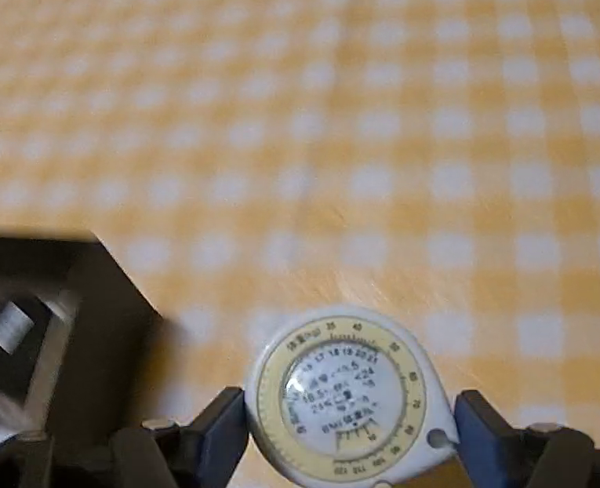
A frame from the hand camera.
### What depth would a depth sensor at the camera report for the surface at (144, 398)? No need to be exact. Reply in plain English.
Measured from the camera, the surface at (144, 398) is 25 cm away.

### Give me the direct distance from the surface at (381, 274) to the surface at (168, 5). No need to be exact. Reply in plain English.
The distance separating the surface at (381, 274) and the surface at (168, 5) is roughly 29 cm.

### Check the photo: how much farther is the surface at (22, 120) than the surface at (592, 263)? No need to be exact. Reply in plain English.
With the surface at (592, 263) set to zero depth, the surface at (22, 120) sits at 15 cm.

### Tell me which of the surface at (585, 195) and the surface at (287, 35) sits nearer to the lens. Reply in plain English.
In this photo, of the surface at (585, 195) and the surface at (287, 35), the one closer to the camera is the surface at (585, 195).

